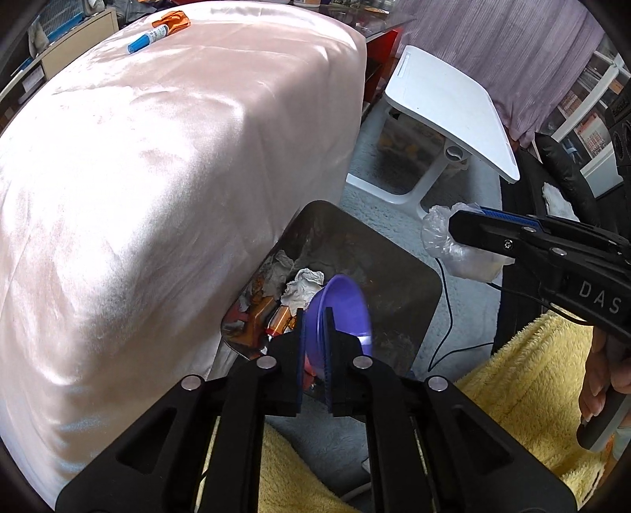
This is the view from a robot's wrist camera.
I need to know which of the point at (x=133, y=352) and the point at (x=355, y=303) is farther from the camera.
point at (x=355, y=303)
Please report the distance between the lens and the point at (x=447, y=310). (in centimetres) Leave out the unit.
51.9
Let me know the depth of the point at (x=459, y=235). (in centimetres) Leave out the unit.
11.7
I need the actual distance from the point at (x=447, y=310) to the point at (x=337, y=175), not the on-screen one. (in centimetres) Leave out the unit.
42.8
